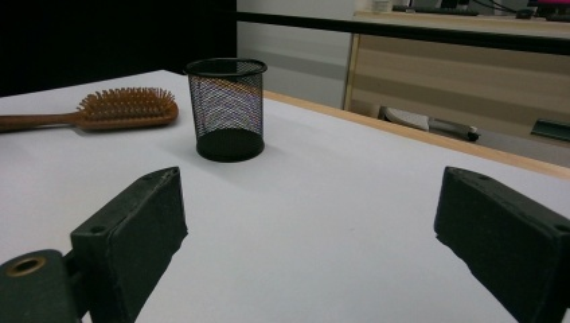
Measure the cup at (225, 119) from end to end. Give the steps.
Real size ~ 12.7 cm
Edges: (225, 58), (225, 162)
Apparent size = 162 - 58 = 104 px
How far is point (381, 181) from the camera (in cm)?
30.7
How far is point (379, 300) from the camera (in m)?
0.183
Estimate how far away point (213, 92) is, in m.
0.291
